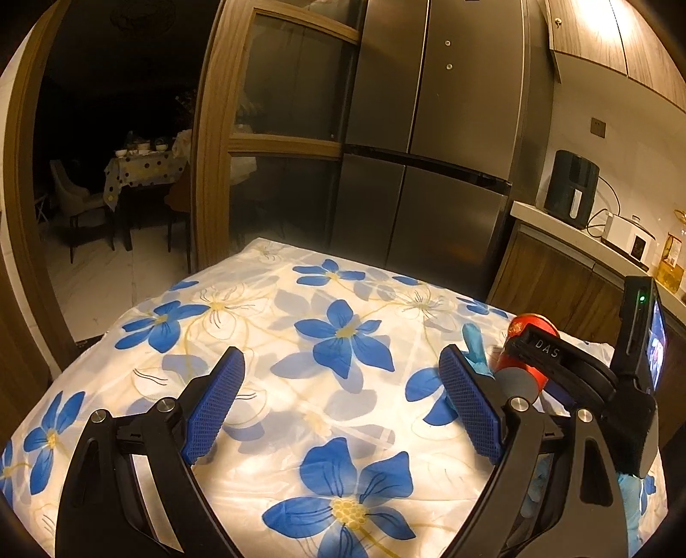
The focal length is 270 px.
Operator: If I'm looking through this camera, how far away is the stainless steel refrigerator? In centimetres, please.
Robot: 67 cm
